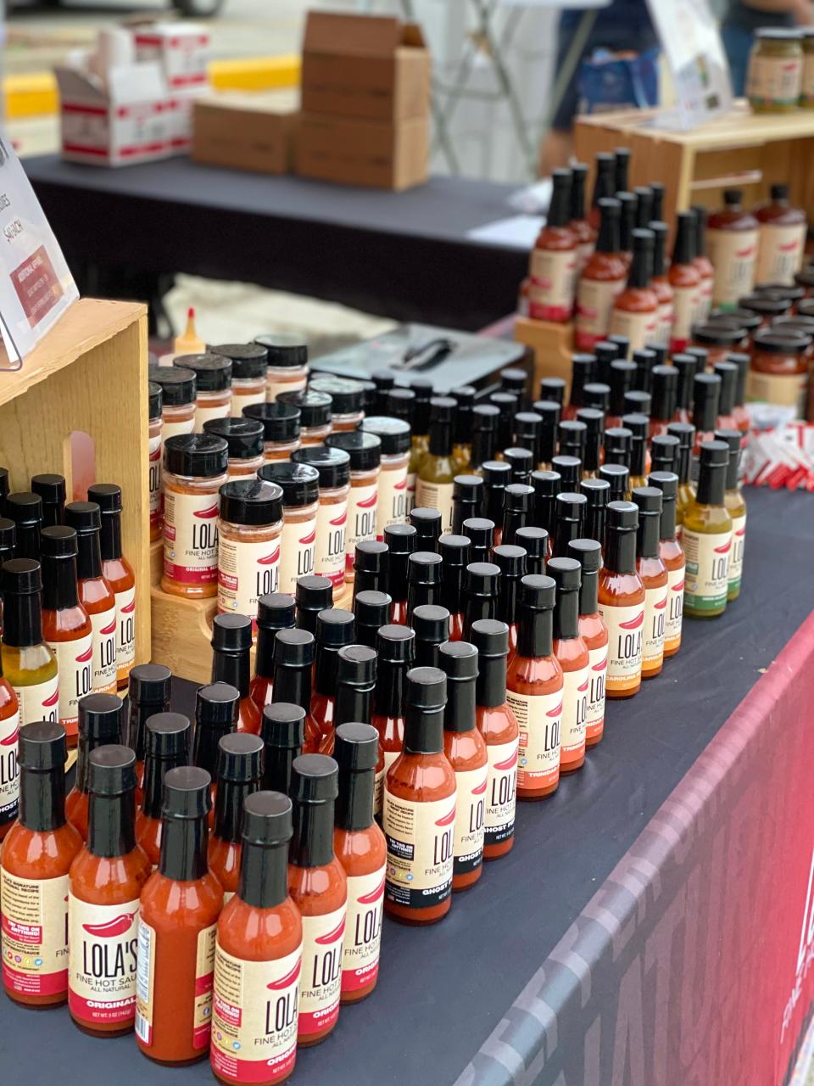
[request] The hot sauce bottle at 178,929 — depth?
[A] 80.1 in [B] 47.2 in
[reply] B
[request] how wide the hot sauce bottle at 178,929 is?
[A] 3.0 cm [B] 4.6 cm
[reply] B
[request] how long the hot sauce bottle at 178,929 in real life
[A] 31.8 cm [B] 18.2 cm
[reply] B
